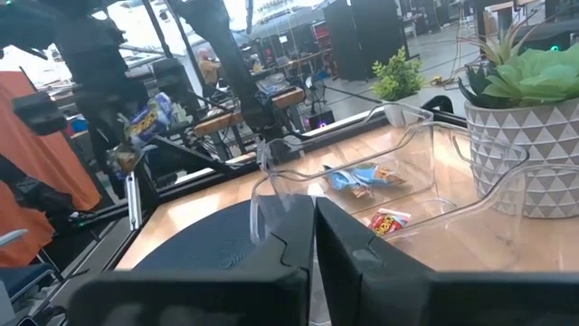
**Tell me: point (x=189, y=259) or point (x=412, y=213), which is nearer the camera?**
point (x=412, y=213)

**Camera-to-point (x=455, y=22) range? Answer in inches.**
181.6 inches

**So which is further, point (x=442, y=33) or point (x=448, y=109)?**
point (x=442, y=33)

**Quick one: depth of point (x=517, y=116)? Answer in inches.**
11.1 inches

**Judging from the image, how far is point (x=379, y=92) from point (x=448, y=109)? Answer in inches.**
6.8 inches

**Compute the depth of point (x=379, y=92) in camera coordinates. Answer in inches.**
27.6 inches

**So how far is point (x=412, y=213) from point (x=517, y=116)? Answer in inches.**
6.7 inches

